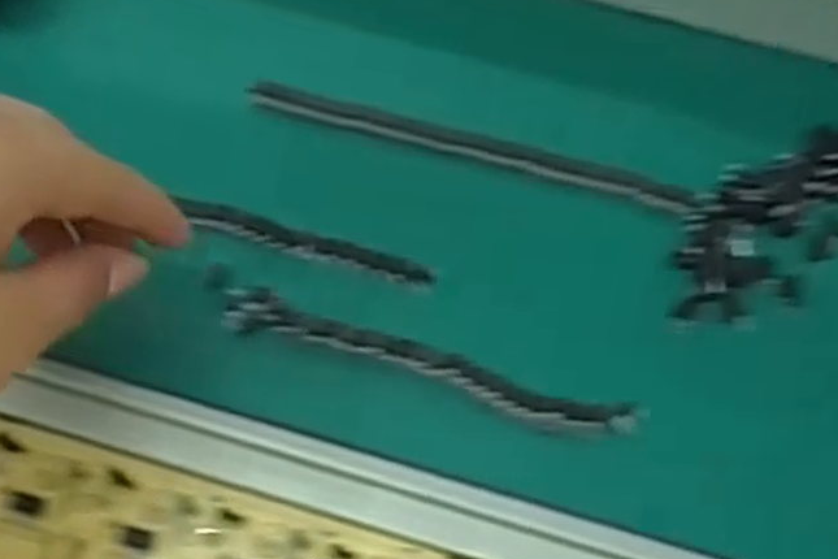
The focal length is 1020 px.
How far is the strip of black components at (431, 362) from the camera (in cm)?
31.4
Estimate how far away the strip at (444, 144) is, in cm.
34.4
